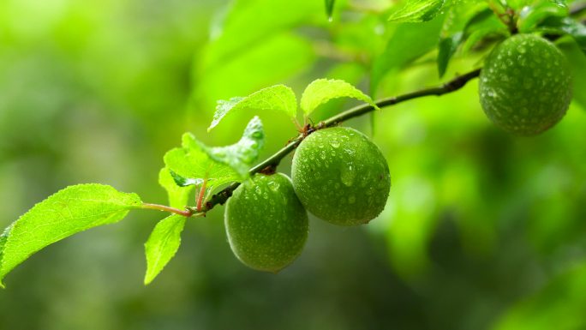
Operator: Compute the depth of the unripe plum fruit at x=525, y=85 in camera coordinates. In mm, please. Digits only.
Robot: 319
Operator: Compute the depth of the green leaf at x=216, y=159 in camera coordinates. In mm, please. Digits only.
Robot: 267
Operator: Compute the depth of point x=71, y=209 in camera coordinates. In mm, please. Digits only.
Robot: 315
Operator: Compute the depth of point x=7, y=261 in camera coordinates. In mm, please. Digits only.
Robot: 319
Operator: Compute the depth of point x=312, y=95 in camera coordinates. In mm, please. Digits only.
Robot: 321
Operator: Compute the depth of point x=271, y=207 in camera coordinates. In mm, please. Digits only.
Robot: 319
